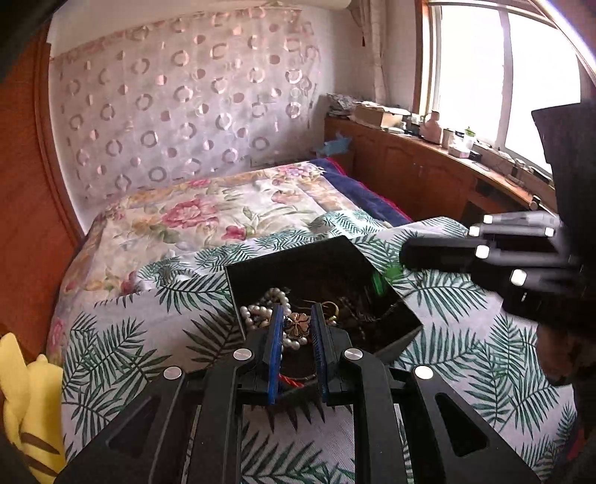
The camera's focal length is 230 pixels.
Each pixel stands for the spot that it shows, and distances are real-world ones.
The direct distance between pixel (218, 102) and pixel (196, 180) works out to 82.9 cm.
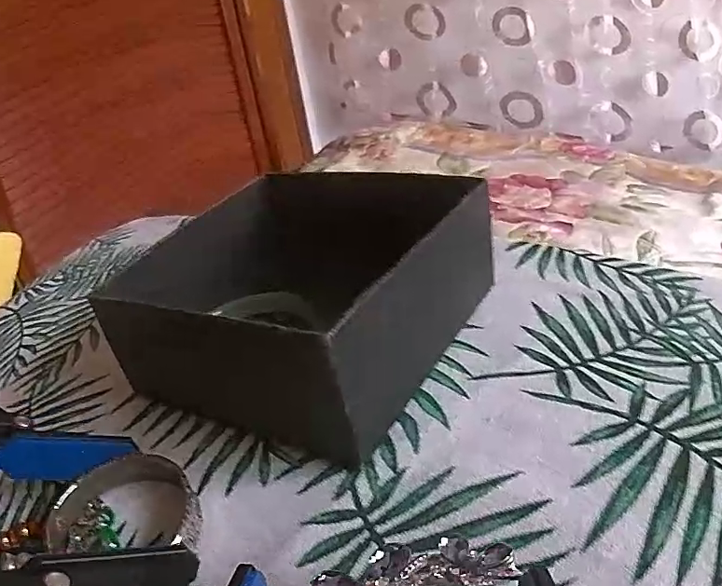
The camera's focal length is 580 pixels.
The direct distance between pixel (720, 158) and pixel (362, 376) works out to 202.6 cm.
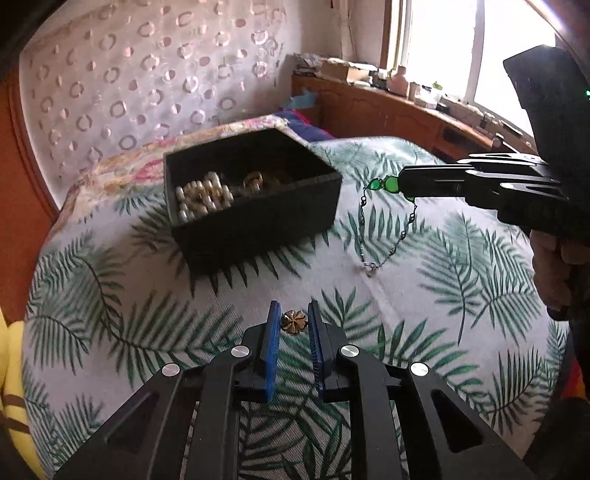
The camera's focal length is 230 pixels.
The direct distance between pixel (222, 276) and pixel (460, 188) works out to 17.3 cm.
